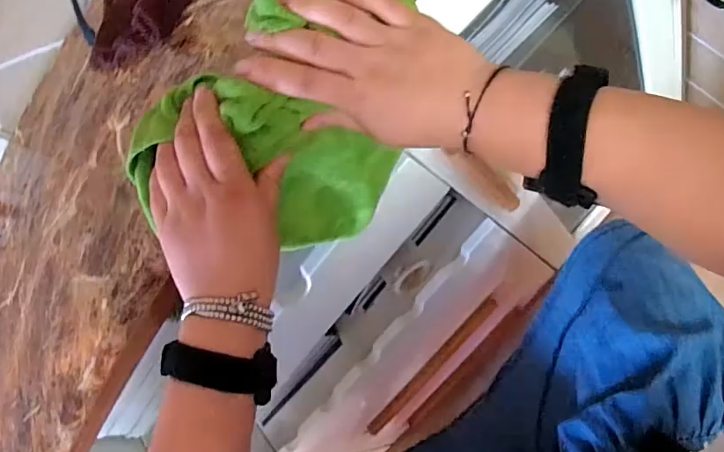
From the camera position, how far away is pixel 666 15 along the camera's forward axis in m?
0.56

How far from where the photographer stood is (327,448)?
792mm

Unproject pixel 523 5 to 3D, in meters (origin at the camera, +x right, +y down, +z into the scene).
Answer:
(0.167, -0.247, 0.542)

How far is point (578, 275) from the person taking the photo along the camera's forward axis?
1.873 feet

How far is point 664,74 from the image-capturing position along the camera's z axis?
0.68 meters

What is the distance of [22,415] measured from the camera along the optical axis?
0.43 meters

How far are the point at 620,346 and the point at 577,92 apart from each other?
1.037ft

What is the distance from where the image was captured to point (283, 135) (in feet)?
1.12

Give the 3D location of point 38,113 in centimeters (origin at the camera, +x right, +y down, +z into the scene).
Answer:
(-38.6, -13.9, 54.8)

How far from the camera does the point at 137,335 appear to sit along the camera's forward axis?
1.274 feet

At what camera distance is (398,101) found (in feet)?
1.03

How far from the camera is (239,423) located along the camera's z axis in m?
0.30

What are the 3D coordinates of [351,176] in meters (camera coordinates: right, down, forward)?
(-0.008, -0.037, 0.409)
